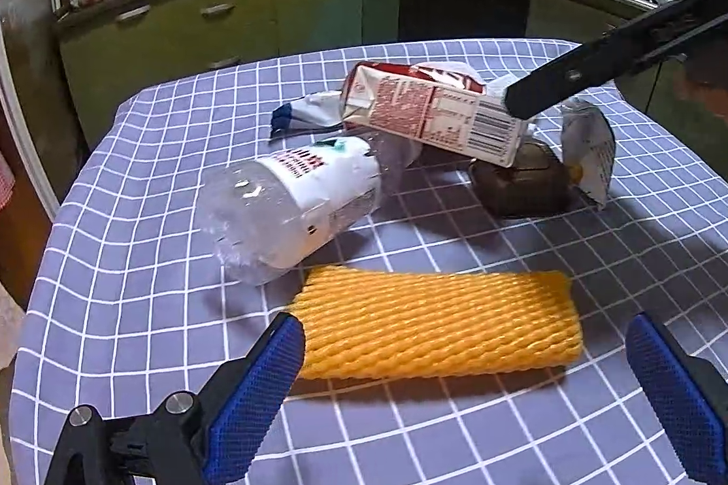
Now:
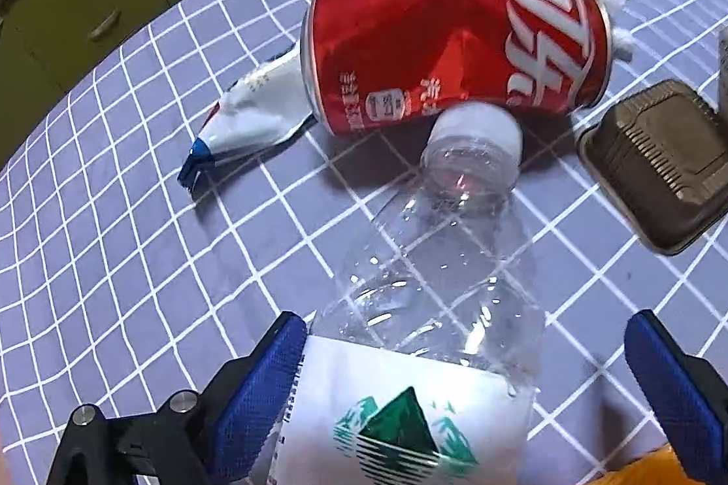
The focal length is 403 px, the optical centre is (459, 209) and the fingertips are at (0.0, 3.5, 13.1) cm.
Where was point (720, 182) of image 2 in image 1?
[531, 177]
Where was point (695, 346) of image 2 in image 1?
[491, 259]
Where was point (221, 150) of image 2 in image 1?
[296, 114]
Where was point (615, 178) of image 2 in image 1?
[478, 177]
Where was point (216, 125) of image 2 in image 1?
[298, 103]
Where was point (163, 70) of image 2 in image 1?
[278, 83]
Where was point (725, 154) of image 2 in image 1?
[546, 168]
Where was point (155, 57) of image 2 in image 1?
[276, 74]
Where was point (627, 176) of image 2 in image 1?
[483, 175]
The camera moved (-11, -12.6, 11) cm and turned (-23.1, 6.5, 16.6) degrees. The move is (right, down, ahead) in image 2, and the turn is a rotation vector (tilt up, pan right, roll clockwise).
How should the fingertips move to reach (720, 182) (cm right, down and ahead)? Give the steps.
Same point in image 1: (531, 177)
Lens distortion: too large to triangulate
Depth by eye: about 13.9 cm
Right of the camera: about 10.6 cm
Down from the camera: about -1.1 cm
From the fingertips = (right, down, depth) - fingertips = (10.6, -1.1, 13.9) - (0.0, 3.5, 13.1) = (10.6, -4.6, 0.8) cm
Between the fingers? no
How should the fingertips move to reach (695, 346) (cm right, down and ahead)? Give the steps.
Same point in image 1: (491, 259)
Lens distortion: too large to triangulate
Depth by eye: about 13.6 cm
Right of the camera: about 9.6 cm
Down from the camera: about 5.5 cm
From the fingertips = (right, down, depth) - fingertips = (9.6, 5.5, 13.6) - (0.0, 3.5, 13.1) = (9.6, 2.0, 0.5) cm
Between the fingers? no
